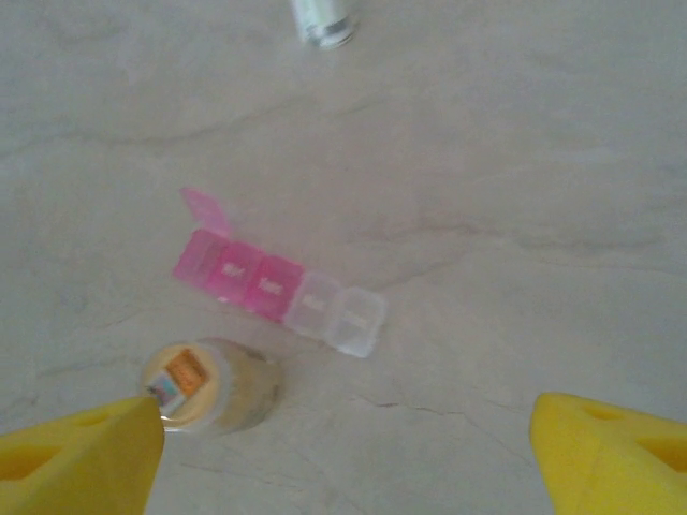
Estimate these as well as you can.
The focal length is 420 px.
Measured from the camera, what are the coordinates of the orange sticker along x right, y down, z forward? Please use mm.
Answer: (-69, 50, 188)
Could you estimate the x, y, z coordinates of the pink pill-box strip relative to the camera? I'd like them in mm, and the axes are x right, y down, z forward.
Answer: (-42, 18, 272)
